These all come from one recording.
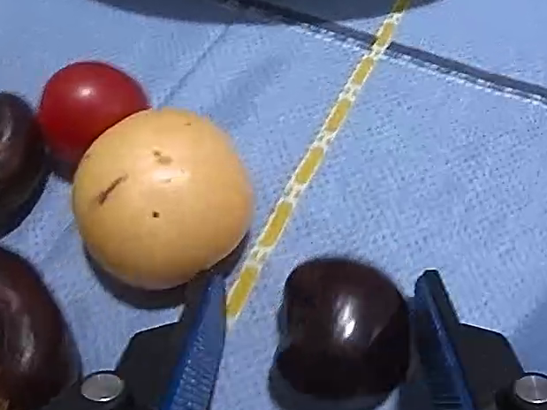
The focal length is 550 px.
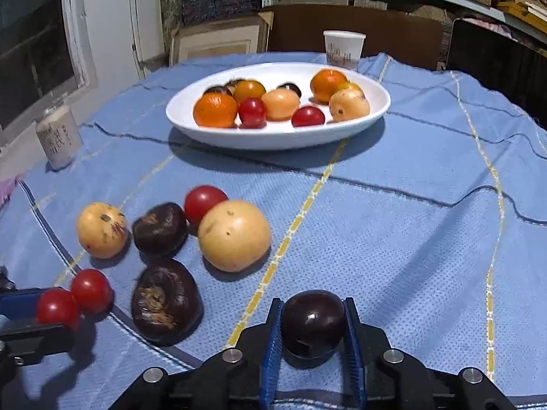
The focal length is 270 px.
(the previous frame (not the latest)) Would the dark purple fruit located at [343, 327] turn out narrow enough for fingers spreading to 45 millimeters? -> Yep
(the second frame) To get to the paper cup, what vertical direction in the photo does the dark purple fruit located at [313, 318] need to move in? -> up
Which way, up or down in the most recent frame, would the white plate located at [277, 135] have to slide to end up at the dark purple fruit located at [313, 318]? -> down
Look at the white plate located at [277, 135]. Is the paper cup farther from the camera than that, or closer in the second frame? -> farther
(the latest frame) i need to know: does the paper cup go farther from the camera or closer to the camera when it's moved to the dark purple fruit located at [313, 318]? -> closer
